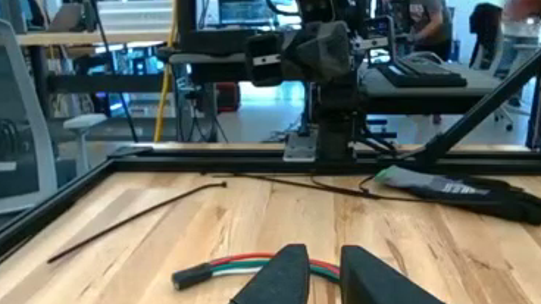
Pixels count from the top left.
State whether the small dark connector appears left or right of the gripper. left
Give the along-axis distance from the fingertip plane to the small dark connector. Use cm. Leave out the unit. 30.4
